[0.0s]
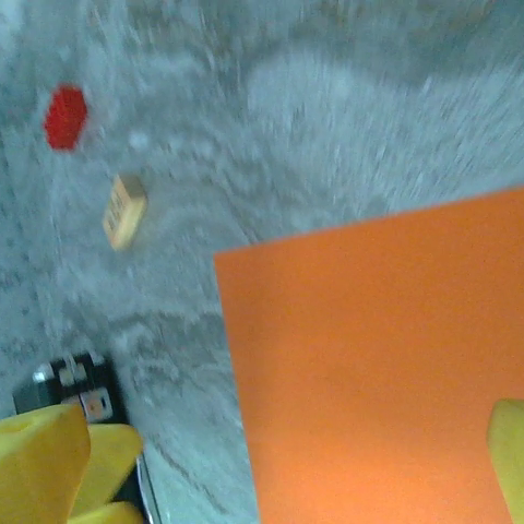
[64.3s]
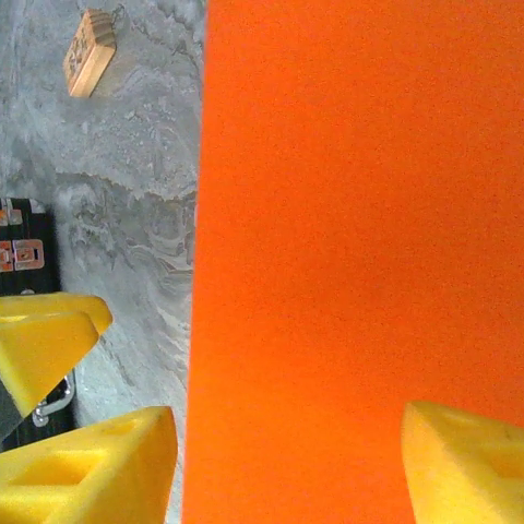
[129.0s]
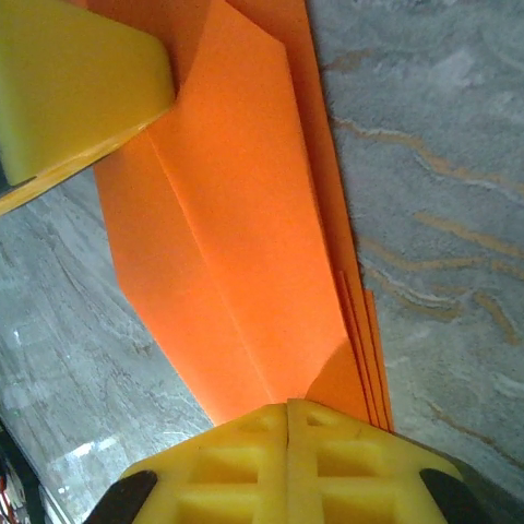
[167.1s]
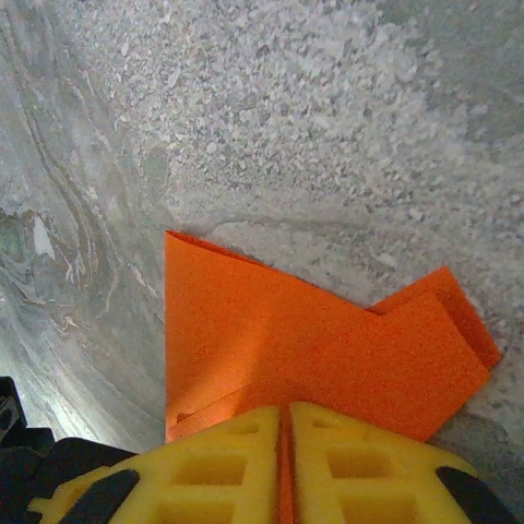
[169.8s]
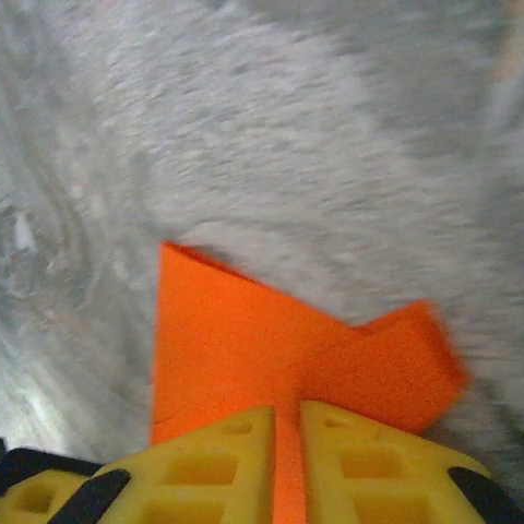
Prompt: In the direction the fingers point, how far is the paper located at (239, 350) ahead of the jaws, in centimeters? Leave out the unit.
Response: 1.6

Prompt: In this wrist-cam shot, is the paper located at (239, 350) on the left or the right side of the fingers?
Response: left

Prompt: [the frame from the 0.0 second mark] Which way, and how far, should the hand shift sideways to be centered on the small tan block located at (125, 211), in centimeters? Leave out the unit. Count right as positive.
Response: -12.2

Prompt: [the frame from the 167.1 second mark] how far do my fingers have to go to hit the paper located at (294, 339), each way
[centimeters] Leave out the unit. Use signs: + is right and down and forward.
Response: 0.1, -2.0, 0.4

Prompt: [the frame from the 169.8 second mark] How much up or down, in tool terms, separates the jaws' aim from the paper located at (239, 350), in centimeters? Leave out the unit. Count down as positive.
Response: -0.8

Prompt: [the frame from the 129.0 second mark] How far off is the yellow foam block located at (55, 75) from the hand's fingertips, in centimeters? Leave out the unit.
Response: 8.3

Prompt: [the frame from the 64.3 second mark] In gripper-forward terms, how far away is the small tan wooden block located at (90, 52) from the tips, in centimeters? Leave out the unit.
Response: 24.8

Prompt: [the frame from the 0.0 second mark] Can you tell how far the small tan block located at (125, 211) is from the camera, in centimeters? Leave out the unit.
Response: 32.7

